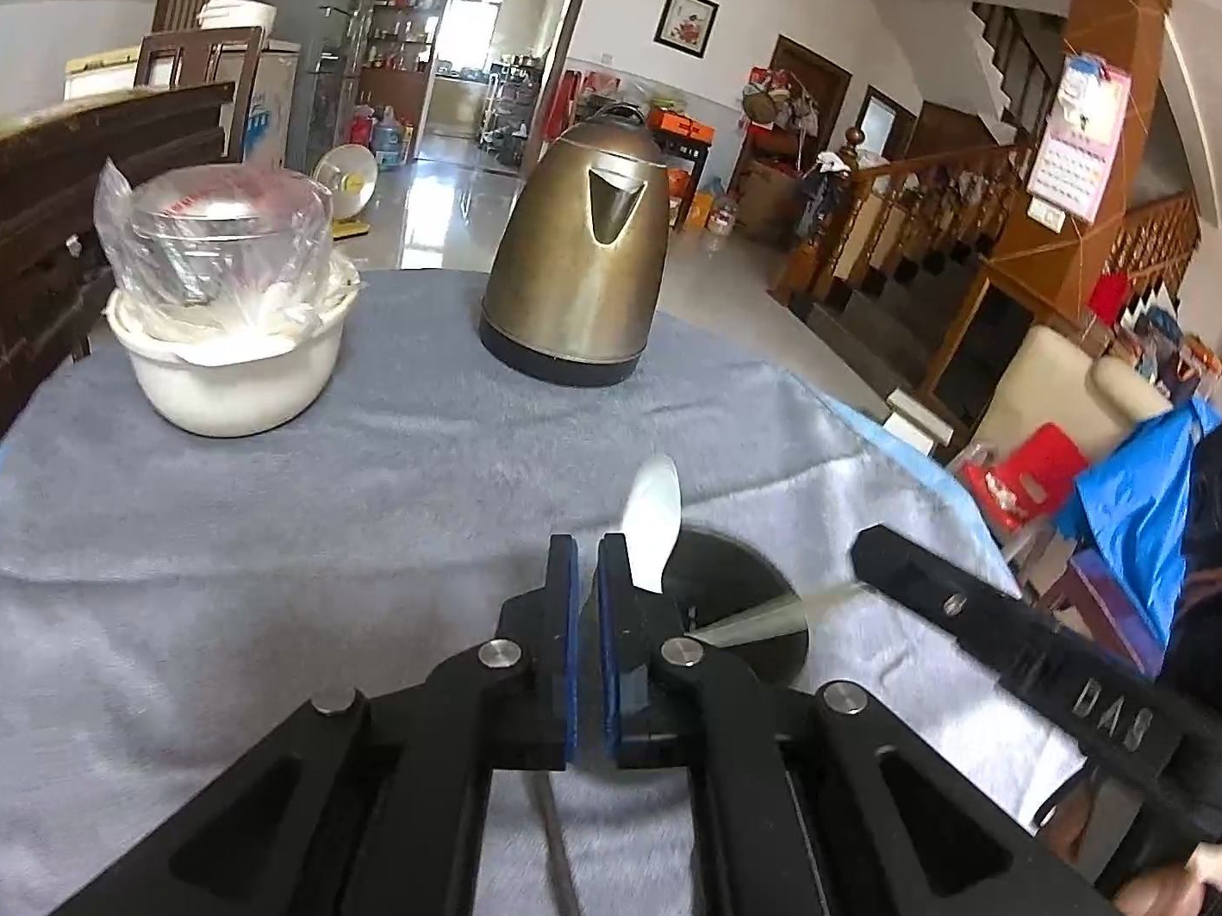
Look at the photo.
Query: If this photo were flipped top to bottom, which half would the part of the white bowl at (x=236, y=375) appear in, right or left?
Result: left
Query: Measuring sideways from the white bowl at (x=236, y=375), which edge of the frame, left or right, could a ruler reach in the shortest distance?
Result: left
